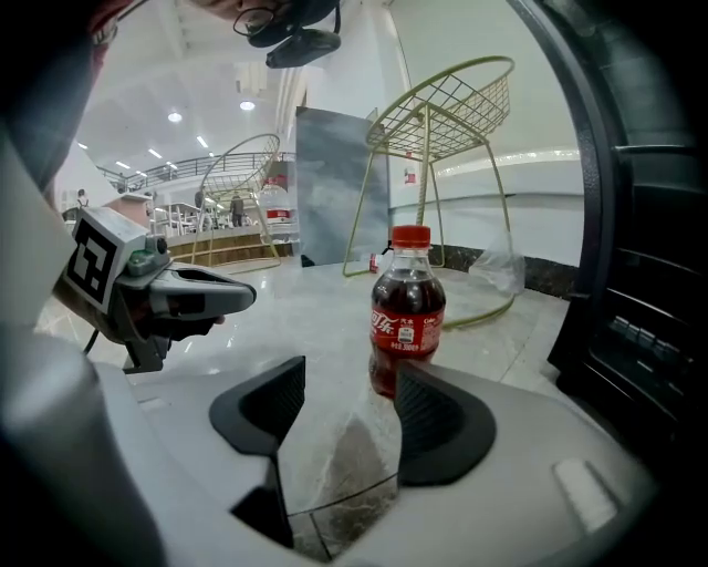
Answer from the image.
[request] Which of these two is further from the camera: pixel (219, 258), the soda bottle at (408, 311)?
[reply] pixel (219, 258)
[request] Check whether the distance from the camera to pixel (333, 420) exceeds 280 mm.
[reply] no
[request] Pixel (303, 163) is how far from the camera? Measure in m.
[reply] 0.689 m
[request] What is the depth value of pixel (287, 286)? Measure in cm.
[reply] 53.1 cm
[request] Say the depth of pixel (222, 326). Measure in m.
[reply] 0.284 m
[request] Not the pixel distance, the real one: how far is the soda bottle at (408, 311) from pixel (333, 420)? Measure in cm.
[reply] 12.2 cm
